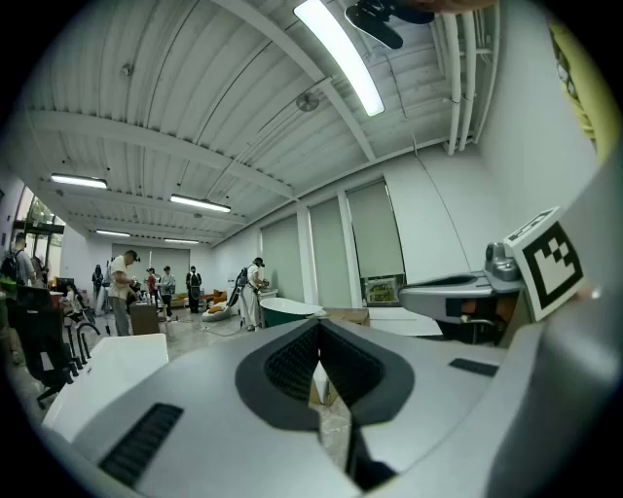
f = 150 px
Input: 3 meters — is the point at (195, 165) closer than that to the camera?
(1) No
(2) Yes
Output: (2)
Input: which one closer to camera, the point at (204, 288) or the point at (367, 163)?
(1) the point at (367, 163)
(2) the point at (204, 288)
Output: (1)
Input: Tell me the distance from the viewpoint to the point at (329, 211).
(1) 1.4 meters
(2) 0.7 meters
(3) 0.3 meters
(4) 2.8 meters
Output: (4)
Input: Is the point at (349, 113) at a shallower depth than the point at (334, 235)?
(1) Yes
(2) No
Output: (1)
Input: Estimate how far from the lens the point at (252, 300) is.
(1) 1.5 meters
(2) 2.7 meters
Output: (2)
Input: Tell me the distance between the point at (204, 288) and the point at (334, 235).
(1) 5.6 meters
(2) 3.4 meters
Output: (1)
